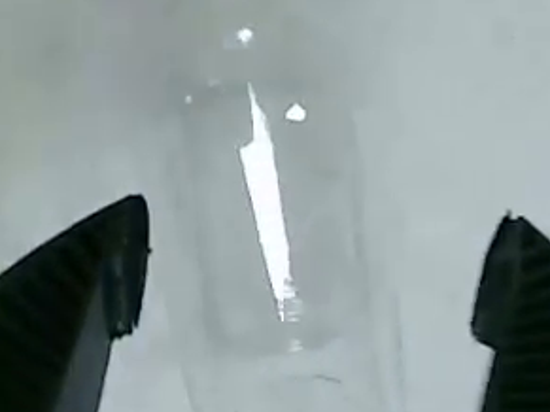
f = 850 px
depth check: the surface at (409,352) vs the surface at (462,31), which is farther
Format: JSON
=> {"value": "surface at (409,352)"}
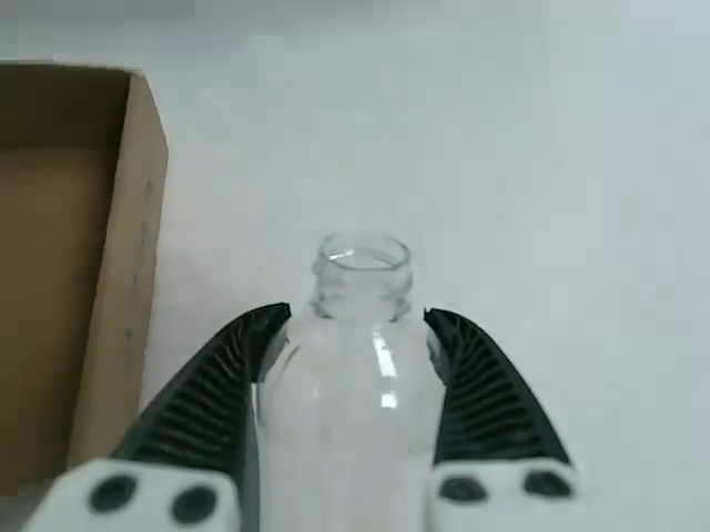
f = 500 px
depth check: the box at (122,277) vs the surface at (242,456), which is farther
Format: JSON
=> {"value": "box at (122,277)"}
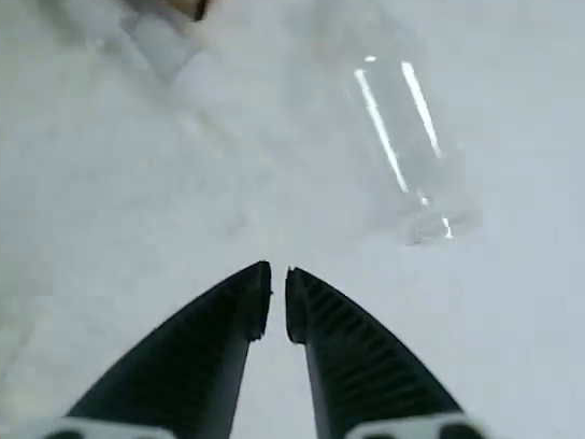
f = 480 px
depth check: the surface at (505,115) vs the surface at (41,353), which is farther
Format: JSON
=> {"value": "surface at (505,115)"}
